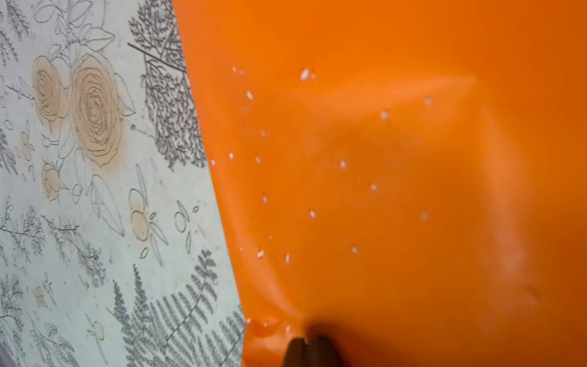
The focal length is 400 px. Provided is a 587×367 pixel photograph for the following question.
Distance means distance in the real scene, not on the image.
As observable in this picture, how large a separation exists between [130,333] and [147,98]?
0.091 m

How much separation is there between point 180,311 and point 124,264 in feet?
0.116

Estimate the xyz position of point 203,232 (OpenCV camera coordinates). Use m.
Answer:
(-0.026, 0.013, 0.123)

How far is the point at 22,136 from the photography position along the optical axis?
0.202m

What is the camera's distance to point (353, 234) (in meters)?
0.082

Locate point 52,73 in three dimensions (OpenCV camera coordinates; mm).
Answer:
(-101, -44, 168)

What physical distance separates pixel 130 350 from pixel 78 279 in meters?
0.044

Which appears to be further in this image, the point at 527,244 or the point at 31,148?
the point at 31,148

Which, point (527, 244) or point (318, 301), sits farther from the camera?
point (318, 301)

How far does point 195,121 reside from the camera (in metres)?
0.115

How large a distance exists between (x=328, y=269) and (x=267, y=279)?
0.068ft

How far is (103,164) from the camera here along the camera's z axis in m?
0.156

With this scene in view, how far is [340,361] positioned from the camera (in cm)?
9.4

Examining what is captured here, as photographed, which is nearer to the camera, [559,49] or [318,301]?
[559,49]

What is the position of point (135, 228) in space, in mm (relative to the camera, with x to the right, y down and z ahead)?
(-56, 14, 149)

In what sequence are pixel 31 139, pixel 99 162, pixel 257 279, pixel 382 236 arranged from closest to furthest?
pixel 382 236, pixel 257 279, pixel 99 162, pixel 31 139

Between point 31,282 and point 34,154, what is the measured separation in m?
0.075

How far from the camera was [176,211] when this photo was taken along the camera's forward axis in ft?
0.427

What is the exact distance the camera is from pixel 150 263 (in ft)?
0.481

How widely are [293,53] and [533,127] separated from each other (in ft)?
0.140

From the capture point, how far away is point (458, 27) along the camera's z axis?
0.176 ft

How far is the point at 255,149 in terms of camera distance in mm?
96

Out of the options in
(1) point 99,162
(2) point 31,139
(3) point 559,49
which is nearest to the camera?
(3) point 559,49
